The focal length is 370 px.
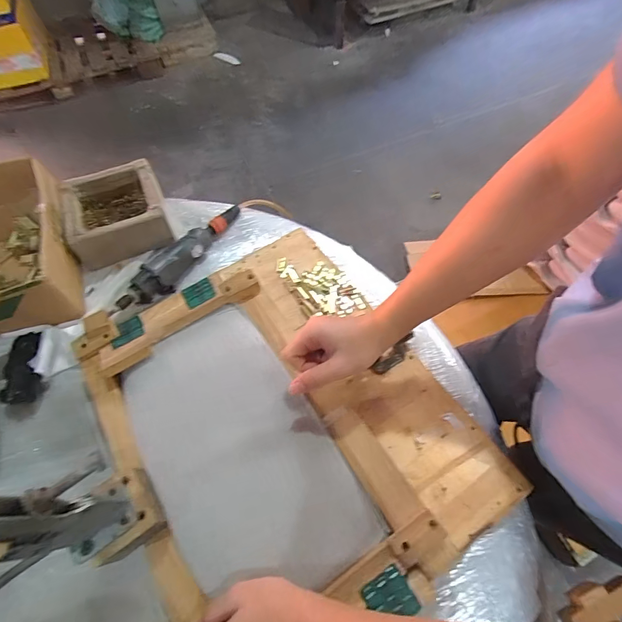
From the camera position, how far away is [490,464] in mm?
491

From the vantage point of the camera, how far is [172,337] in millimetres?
547

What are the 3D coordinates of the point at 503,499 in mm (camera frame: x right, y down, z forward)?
(244, 239, 471)

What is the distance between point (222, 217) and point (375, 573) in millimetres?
618

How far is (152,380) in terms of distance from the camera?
503 mm

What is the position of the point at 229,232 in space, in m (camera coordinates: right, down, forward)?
(-0.159, -0.152, 0.727)

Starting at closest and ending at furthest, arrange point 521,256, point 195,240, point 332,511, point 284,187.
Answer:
point 521,256
point 332,511
point 195,240
point 284,187

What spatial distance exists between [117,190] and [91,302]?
245mm

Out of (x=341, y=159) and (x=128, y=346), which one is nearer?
(x=128, y=346)

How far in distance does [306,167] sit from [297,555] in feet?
6.435

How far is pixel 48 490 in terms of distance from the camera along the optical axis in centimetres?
28.4

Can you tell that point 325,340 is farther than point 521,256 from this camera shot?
Yes

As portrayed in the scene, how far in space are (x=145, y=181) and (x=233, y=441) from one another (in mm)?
535

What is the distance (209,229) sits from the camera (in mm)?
710

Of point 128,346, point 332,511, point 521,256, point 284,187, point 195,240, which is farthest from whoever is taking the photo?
point 284,187

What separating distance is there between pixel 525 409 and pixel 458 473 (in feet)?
0.425

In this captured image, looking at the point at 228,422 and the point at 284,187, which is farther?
the point at 284,187

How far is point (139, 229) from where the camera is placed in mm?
664

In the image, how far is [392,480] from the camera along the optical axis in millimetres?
454

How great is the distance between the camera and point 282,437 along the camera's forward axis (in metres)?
0.457

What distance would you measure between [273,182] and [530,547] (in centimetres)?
190.4

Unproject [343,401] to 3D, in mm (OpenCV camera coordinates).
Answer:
(47, 130, 538)

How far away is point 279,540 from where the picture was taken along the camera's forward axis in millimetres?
410
